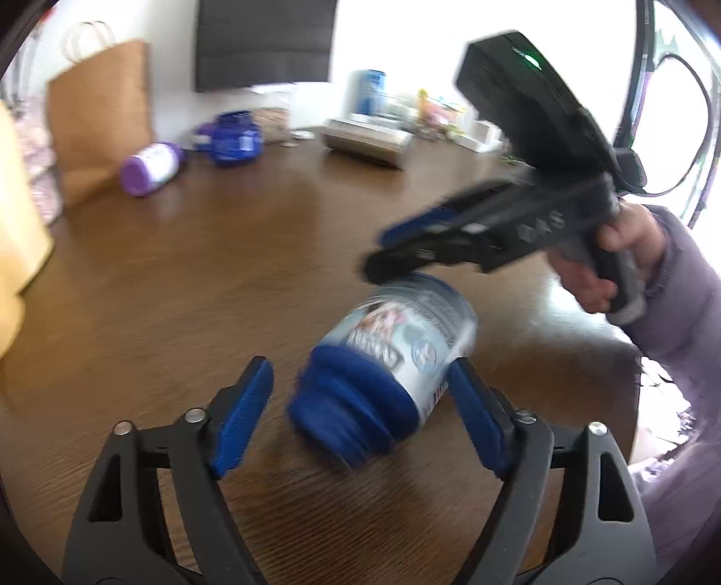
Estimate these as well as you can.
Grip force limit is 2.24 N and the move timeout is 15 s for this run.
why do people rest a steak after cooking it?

Resting helps the meat hold on to more of its juices when it's cut.

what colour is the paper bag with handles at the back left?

Brown

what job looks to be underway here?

Two grippers seem to be handling a labelled container over a table.

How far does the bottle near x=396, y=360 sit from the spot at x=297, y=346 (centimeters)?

8.7 cm

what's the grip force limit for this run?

The grip force limit is 2.24 N.

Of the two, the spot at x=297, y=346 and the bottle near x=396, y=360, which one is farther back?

the spot at x=297, y=346

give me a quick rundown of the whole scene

A wrist or gripper camera looks across a brown wooden tabletop, with a blue-lidded container between its jaws and a second hand-held black gripper reaching in from the right. Further back there are a purple-and-white container, a blue container, a paper bag and some assorted clutter. A dark screen-like panel is near the wall, and bright light comes in from the right.

